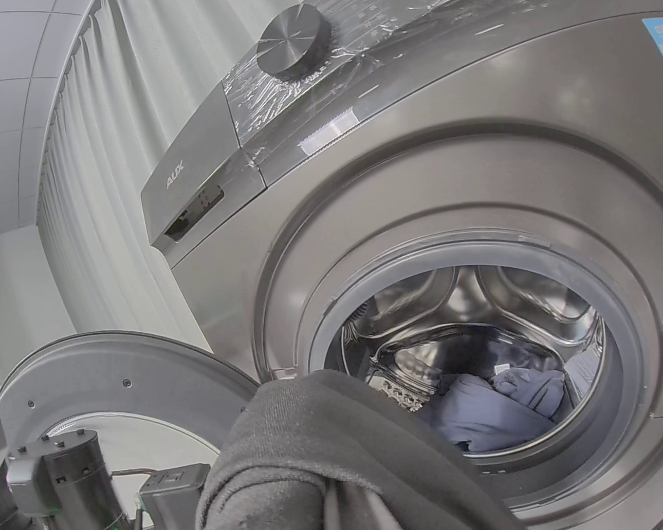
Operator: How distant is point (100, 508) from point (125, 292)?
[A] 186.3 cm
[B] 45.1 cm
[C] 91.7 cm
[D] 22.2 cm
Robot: [A] 186.3 cm
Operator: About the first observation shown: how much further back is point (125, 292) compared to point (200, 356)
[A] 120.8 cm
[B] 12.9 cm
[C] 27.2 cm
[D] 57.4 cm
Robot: [A] 120.8 cm
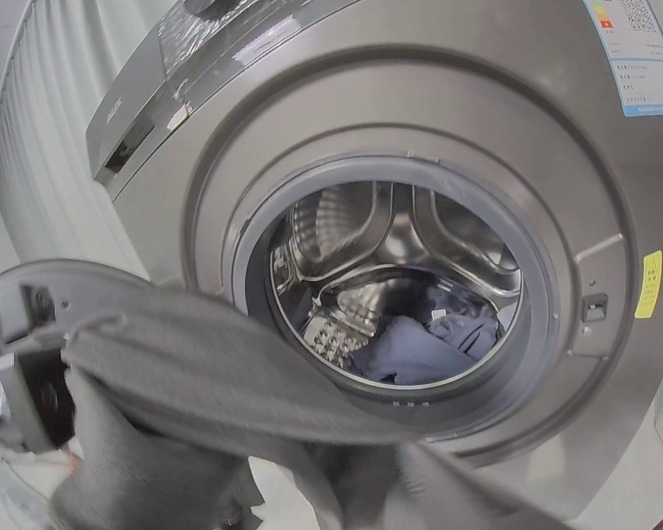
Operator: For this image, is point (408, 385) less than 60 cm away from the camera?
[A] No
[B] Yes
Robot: [B] Yes
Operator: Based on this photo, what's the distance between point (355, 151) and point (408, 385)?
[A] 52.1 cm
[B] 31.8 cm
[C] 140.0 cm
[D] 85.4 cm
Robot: [B] 31.8 cm
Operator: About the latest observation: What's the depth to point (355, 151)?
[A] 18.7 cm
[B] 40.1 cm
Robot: [A] 18.7 cm
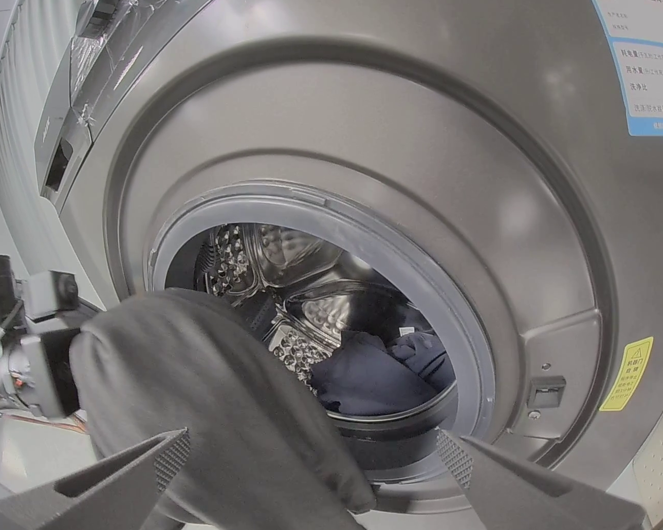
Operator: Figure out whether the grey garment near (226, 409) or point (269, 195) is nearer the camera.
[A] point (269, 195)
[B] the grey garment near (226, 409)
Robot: [B] the grey garment near (226, 409)
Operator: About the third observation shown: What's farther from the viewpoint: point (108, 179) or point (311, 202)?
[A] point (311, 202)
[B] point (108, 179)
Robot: [B] point (108, 179)
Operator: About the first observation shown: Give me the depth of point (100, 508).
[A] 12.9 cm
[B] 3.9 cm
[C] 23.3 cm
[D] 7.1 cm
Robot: [D] 7.1 cm
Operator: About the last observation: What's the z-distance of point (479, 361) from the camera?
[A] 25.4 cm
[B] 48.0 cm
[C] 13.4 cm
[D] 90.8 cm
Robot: [C] 13.4 cm
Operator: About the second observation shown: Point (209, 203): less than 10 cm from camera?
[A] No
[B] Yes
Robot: [A] No
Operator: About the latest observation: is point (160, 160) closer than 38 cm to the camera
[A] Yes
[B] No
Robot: [A] Yes
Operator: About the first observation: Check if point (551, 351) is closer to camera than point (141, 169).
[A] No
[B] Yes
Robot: [B] Yes
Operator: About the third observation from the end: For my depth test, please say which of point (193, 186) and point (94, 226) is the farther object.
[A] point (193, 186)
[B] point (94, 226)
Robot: [B] point (94, 226)
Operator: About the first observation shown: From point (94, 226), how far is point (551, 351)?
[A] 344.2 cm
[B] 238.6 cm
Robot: [B] 238.6 cm
